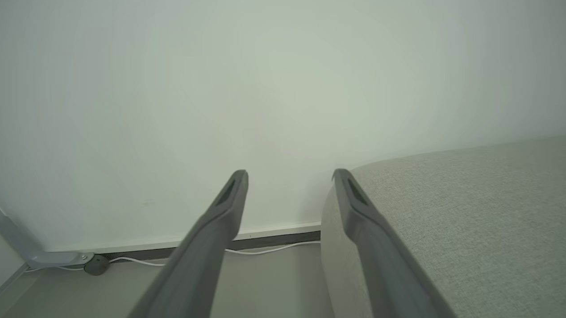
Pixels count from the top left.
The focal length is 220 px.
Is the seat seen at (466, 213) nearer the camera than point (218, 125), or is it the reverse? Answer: seat seen at (466, 213)
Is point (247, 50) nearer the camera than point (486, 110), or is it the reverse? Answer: point (247, 50)
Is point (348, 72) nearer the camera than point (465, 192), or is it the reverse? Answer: point (465, 192)
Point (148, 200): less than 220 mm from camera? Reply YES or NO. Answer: NO
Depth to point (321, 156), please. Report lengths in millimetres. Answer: 509
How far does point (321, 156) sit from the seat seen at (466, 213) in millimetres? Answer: 303
